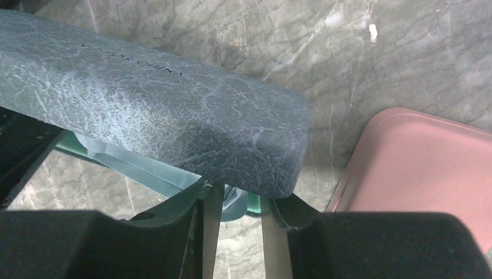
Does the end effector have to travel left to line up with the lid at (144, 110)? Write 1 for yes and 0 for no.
1
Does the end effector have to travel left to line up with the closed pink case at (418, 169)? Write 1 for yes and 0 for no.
0
